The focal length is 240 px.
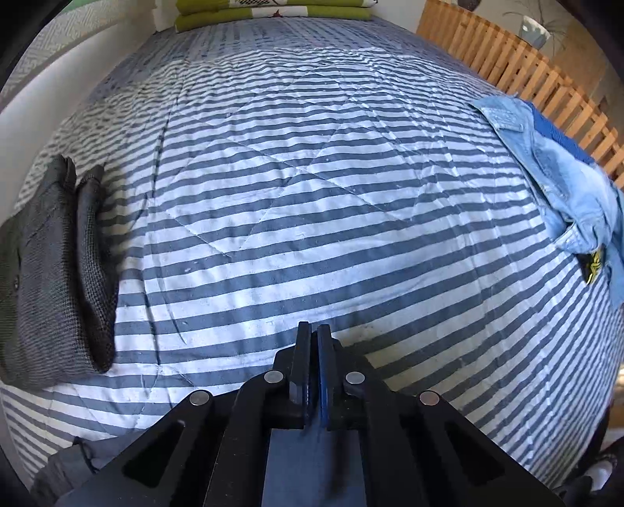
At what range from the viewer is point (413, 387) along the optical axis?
144 millimetres

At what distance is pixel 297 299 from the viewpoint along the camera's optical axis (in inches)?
6.36

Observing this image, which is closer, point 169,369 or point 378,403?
point 378,403

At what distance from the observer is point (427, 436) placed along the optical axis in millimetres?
47

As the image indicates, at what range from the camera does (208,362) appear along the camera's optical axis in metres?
0.14

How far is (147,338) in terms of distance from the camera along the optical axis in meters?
0.14

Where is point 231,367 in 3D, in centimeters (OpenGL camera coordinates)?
(-5.3, -6.6, -14.0)

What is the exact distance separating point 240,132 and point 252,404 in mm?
265

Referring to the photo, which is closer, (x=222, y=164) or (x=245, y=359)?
(x=245, y=359)

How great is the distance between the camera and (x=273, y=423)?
0.06m

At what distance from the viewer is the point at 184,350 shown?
0.14 m

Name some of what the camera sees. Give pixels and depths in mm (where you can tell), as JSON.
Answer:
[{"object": "folded grey tweed garment", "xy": [58, 265]}, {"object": "wooden slatted rail", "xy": [527, 70]}, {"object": "light blue denim garment", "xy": [565, 175]}, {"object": "quilt", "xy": [312, 195], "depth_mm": 196}, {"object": "pants", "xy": [66, 467]}]

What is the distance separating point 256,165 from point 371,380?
203mm

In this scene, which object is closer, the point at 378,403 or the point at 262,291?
the point at 378,403

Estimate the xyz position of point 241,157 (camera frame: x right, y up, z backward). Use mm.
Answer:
(-70, 107, -214)

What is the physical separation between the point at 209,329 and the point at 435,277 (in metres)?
0.17

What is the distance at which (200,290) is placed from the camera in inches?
6.25

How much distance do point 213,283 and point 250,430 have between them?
12.8cm
